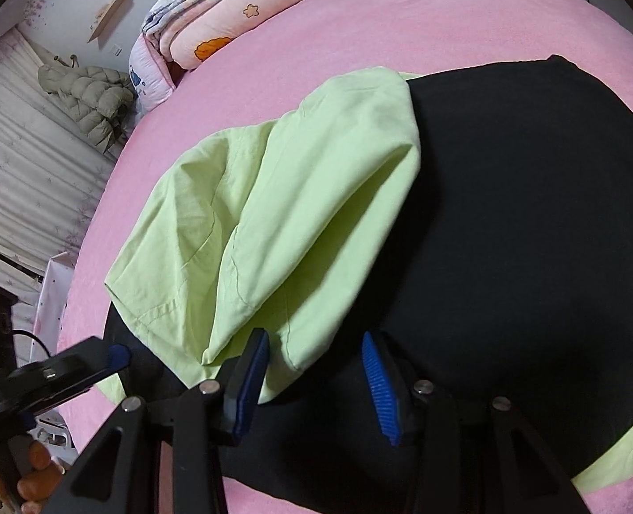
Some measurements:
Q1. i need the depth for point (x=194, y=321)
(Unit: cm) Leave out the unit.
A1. 14.1

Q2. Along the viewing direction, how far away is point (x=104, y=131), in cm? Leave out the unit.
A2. 123.2

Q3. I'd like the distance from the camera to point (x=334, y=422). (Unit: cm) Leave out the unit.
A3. 11.1

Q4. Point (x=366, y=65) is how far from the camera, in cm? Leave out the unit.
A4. 24.0

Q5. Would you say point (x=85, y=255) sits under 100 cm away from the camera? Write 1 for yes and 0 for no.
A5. 1

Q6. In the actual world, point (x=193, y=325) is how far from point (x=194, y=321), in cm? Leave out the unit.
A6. 0.3

